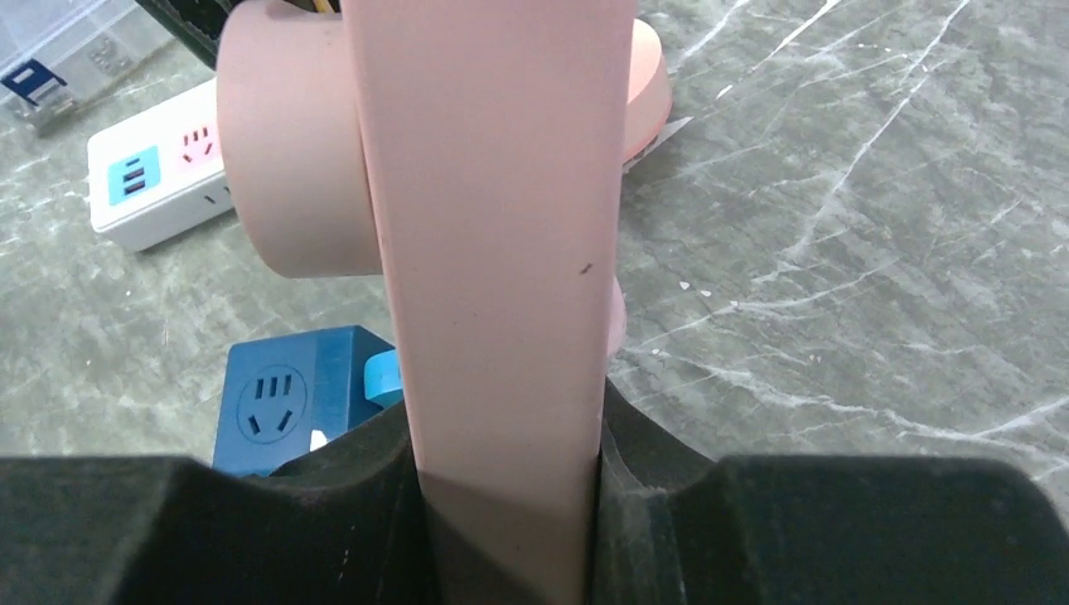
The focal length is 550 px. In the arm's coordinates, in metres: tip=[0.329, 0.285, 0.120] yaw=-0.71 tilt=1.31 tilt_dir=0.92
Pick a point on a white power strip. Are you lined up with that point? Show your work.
White power strip: pixel (158, 179)
Spot straight below the gripper: (523, 368)
Offset right in the image ~ -0.240 m
Offset up in the image ~ 0.149 m
Image right, in the arm's axes = (cos(yaw), sin(yaw)) = (cos(-0.71), sin(-0.71)) = (0.758, -0.652)
Image up, in the arm's axes = (-sin(yaw), cos(yaw)) = (0.652, 0.758)
Move = offset right * image right + offset up * image up = -0.240 * (0.758, -0.652) + 0.149 * (0.652, 0.758) = (-0.085, 0.269) m
Goal = tip + move = (0.329, 0.285) + (-0.085, 0.269) = (0.244, 0.554) m
Distance to move = sqrt((-0.085)**2 + 0.269**2) = 0.282 m
Lined up (within 0.02 m)? 0.282 >= 0.02, so no
